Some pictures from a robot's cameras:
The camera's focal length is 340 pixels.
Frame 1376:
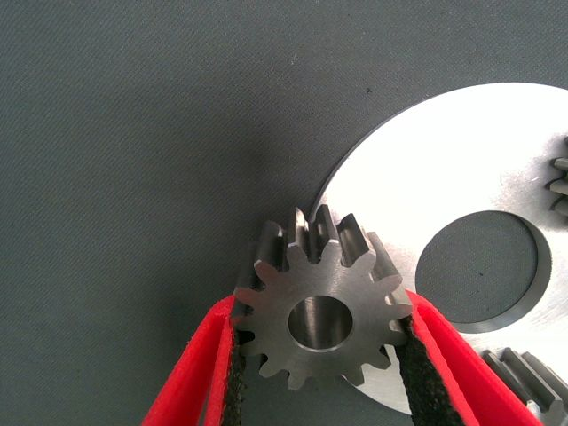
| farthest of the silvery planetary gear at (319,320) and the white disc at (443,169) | the white disc |
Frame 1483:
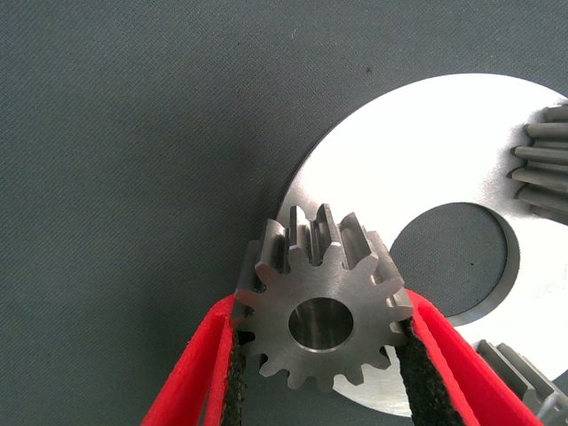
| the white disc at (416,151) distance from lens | 5 inches |
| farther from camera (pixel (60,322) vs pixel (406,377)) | pixel (60,322) |
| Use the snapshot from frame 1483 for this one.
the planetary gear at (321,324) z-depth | 3 inches |
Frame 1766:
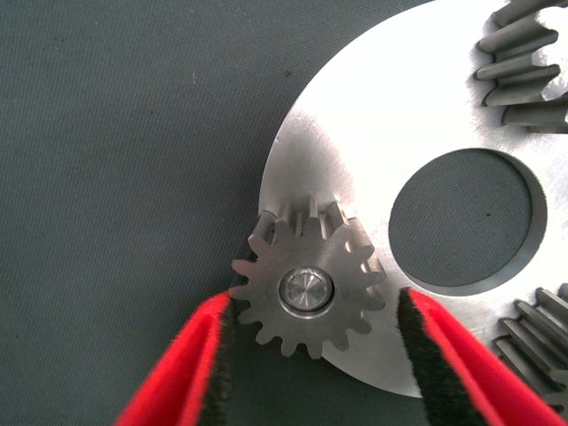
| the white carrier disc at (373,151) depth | 4 inches |
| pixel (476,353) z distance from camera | 3 inches |
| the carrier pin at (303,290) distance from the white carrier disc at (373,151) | 2 inches |
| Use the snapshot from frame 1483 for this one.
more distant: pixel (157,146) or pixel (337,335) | pixel (157,146) |
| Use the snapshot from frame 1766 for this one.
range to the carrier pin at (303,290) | 4 inches |
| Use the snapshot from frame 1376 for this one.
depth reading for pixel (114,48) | 5 inches |
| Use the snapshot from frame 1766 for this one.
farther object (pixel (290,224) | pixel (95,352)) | pixel (95,352) |
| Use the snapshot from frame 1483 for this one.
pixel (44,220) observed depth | 5 inches |
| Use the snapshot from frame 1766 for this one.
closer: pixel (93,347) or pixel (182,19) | pixel (182,19) |
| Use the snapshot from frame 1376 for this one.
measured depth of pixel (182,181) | 5 inches |
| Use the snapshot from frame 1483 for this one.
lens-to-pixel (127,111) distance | 5 inches |
